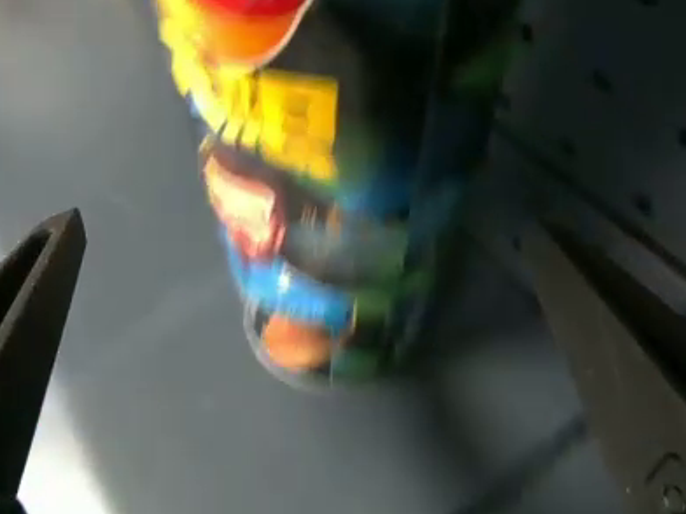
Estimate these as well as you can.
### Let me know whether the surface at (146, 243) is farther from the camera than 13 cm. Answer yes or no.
yes

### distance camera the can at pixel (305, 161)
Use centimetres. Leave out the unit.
10.8

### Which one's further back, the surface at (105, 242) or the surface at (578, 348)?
surface at (105, 242)

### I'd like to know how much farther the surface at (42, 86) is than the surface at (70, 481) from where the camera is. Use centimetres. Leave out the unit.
10.5

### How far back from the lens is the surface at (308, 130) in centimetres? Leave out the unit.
10.1

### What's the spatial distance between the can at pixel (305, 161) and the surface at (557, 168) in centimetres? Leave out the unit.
9.6

